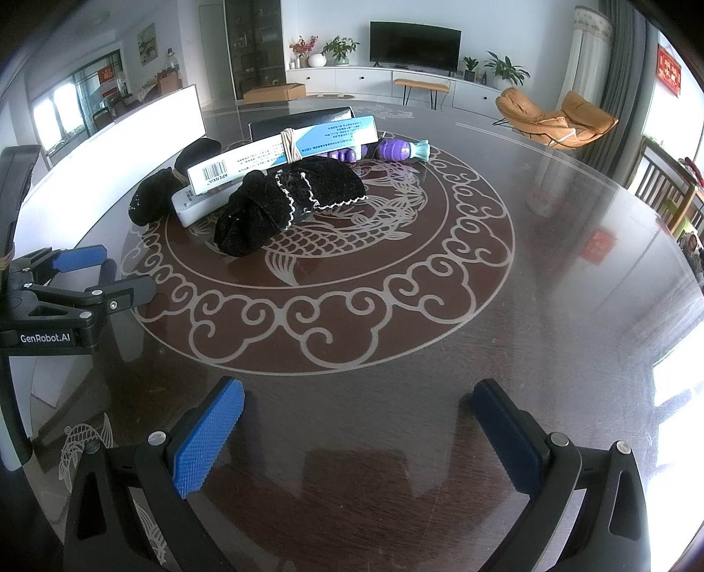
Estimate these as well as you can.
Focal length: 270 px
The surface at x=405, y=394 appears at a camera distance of 0.106 m.
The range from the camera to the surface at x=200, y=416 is 0.073 m.
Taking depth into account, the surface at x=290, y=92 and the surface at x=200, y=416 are 2.800 m apart.
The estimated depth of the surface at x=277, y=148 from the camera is 0.149 m.
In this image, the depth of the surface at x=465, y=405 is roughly 0.102 m.
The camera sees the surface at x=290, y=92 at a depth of 1.942 m.
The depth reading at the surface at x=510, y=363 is 0.112 m.
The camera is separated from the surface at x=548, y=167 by 0.264 m.
